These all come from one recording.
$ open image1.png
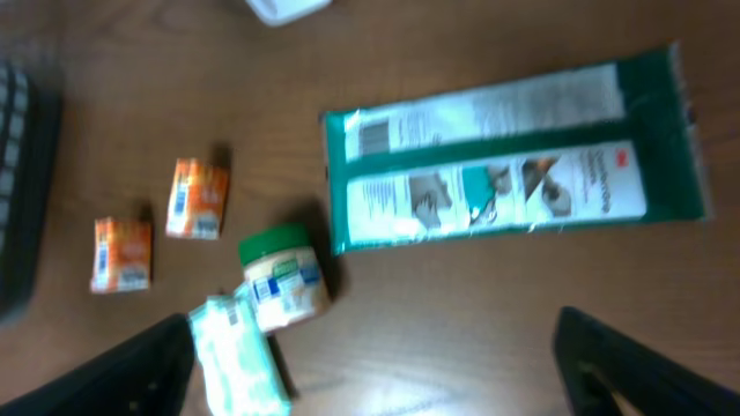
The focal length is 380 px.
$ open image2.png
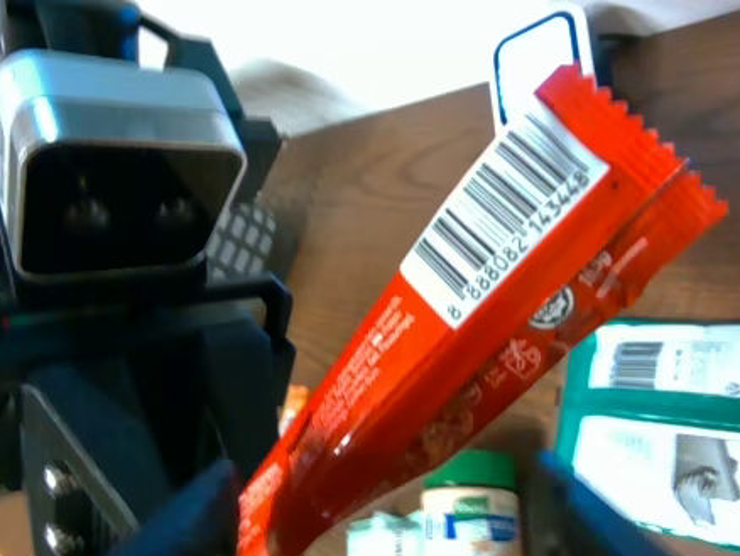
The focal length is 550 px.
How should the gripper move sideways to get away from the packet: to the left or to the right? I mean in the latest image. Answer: Left
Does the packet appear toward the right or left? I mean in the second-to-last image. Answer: Left
